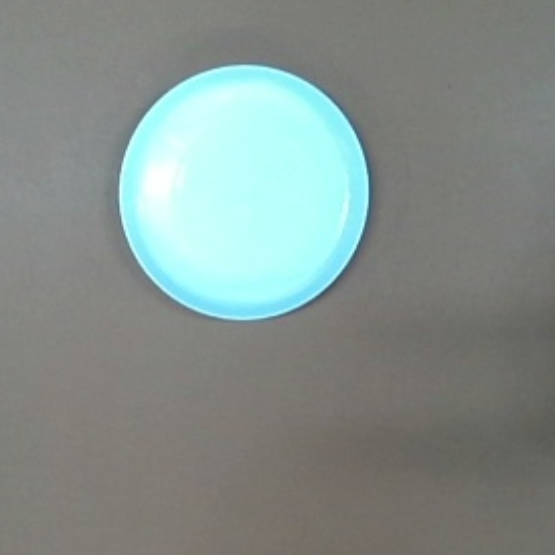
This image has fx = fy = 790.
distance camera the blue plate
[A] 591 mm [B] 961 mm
A
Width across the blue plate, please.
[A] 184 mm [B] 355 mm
A
